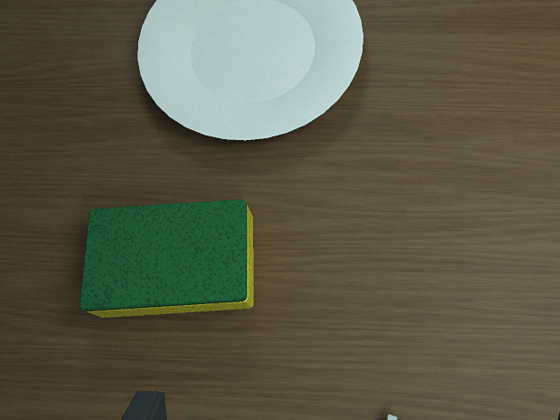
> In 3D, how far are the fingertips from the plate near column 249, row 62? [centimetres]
36.2 cm.
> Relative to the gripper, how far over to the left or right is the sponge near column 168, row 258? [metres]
0.115 m to the left.
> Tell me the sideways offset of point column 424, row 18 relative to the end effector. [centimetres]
6.8 cm to the right.
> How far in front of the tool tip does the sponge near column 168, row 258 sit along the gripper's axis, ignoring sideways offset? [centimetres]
21.8 cm.
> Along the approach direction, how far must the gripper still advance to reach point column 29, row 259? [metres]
0.250 m.
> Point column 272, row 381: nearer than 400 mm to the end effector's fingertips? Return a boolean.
True
